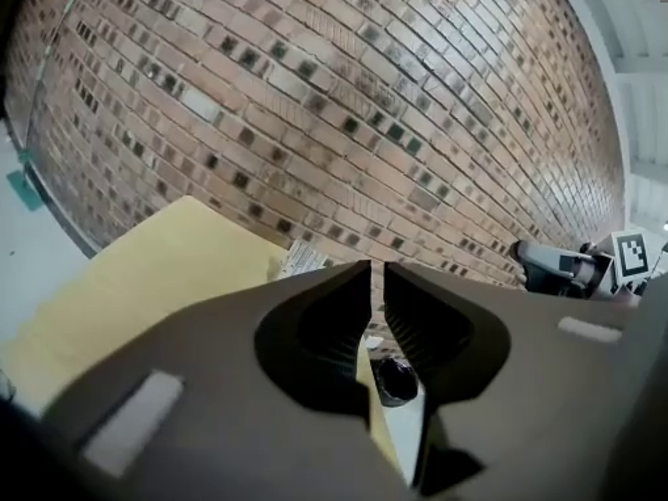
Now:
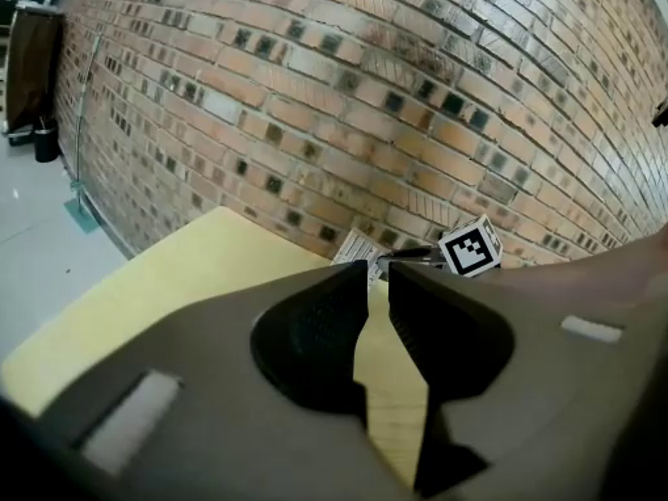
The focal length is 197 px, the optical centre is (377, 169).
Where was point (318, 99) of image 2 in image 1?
[289, 113]
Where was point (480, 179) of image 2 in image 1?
[411, 191]
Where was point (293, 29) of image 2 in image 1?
[276, 49]
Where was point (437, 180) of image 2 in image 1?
[377, 188]
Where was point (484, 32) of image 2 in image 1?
[430, 78]
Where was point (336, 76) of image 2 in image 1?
[307, 97]
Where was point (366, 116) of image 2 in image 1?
[328, 133]
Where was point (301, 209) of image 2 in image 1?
[262, 203]
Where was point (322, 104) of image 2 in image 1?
[292, 118]
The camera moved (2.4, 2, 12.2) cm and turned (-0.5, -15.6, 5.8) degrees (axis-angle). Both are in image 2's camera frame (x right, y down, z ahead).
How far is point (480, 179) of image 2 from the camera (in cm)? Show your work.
In image 1: (411, 191)
Lens distortion: too large to triangulate
Estimated depth ~ 46.0 cm
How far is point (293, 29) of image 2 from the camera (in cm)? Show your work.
In image 1: (276, 49)
Lens distortion: too large to triangulate
Estimated depth ~ 37.6 cm
